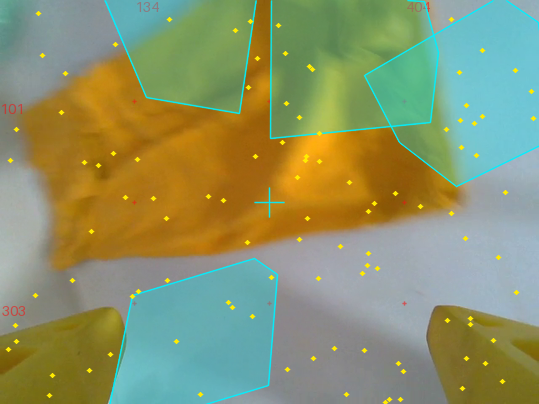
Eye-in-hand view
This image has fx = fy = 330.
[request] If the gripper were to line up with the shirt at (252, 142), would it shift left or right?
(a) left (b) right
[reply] (a) left
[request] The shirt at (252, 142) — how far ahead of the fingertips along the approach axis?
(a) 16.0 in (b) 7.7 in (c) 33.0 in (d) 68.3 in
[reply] (b) 7.7 in
